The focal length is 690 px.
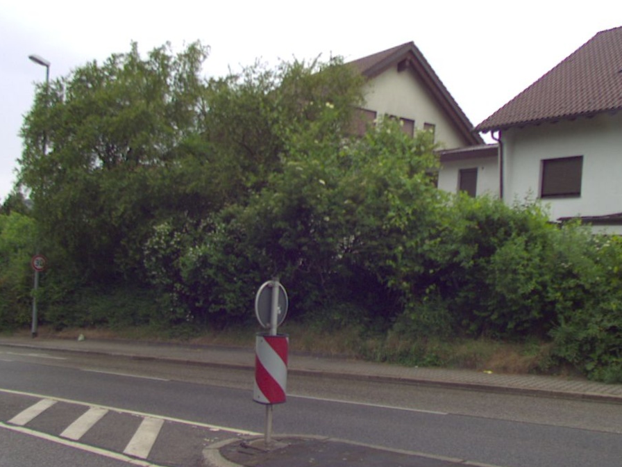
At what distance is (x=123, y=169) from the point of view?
21.9 meters

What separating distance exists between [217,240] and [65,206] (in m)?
5.81

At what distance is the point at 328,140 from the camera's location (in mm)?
18320

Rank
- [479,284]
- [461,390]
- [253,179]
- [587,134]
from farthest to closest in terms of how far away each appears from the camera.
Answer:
[587,134]
[253,179]
[479,284]
[461,390]

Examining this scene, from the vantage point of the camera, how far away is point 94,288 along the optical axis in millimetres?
24712

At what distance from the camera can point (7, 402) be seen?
9730 millimetres

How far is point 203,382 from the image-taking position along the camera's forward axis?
13353mm

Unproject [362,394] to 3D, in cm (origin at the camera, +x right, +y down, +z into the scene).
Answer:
(86, 268, 1181)

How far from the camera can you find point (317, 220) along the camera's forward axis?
1682 cm

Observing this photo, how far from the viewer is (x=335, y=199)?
17.1 meters

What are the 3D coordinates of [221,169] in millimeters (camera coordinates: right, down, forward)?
(-2492, -1715, 19269)

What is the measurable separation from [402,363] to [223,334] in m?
6.43

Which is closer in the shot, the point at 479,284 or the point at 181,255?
the point at 479,284

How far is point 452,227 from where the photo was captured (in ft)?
55.0

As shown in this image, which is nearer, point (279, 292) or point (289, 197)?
point (289, 197)

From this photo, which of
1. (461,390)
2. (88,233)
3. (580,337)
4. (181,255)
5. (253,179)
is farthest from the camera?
(88,233)

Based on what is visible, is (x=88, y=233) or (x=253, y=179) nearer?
(x=253, y=179)

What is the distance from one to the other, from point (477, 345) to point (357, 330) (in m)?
2.96

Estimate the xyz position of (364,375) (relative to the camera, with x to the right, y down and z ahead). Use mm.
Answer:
(1081, 2847, 14176)

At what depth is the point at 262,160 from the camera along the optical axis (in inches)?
740

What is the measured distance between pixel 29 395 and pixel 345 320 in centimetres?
858

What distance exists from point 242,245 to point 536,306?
7.75 metres

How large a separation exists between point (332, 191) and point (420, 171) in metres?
2.72
